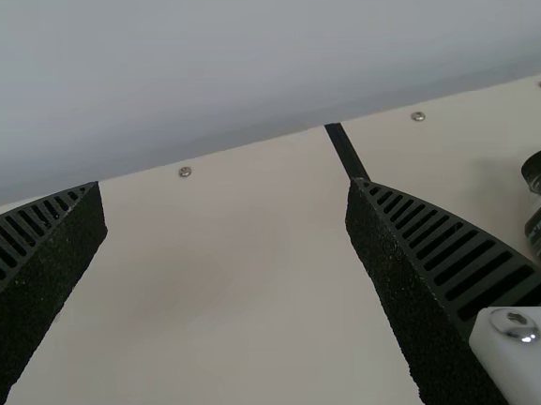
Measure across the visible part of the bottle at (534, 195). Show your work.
Real size ~ 7.6 cm
Endpoints: (534, 154), (534, 252)
Size in the image = 252 - 154 = 98 px
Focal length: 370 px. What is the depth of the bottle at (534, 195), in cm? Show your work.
Distance = focal length * real size / size in the image = 370 * 7.6 / 98 = 28.7 cm
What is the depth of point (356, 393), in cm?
24.6
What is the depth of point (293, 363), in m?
0.264
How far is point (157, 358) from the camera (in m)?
0.282
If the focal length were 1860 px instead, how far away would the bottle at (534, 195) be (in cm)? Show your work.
Distance = focal length * real size / size in the image = 1860 * 7.6 / 98 = 144.2 cm
